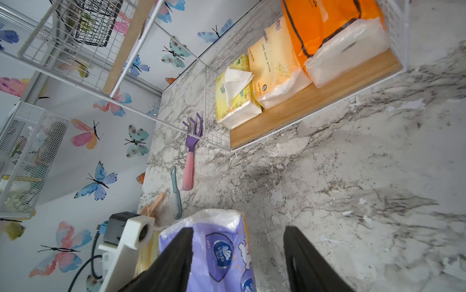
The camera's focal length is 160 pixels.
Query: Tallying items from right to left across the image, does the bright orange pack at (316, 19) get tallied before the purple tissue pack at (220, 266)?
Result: yes
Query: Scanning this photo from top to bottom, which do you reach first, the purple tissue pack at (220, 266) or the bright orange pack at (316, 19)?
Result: the bright orange pack
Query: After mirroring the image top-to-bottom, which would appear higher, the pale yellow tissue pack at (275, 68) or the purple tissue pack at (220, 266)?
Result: the purple tissue pack
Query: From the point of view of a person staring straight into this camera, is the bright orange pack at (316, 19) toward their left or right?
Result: left
